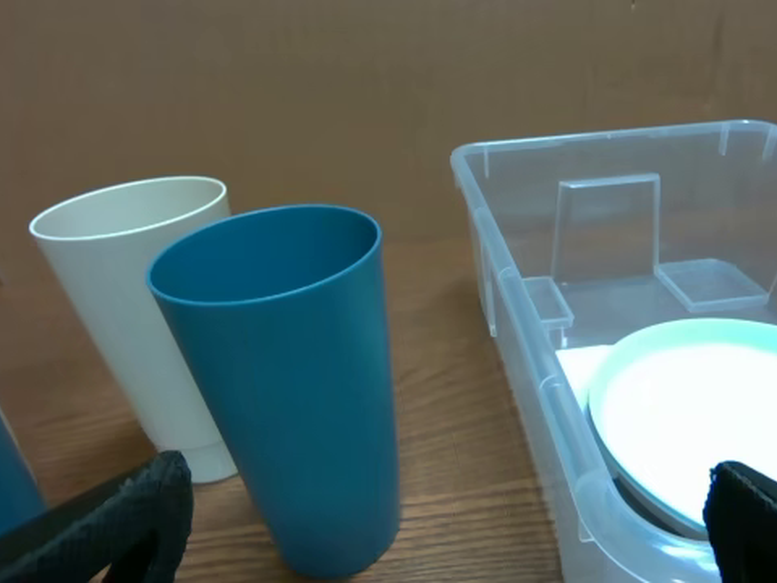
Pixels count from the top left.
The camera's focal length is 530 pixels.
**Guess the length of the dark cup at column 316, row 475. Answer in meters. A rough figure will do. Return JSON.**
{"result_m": 0.17}

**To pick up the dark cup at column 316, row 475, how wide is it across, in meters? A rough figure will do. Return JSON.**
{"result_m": 0.07}

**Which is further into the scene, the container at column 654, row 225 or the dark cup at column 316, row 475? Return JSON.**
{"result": "container"}

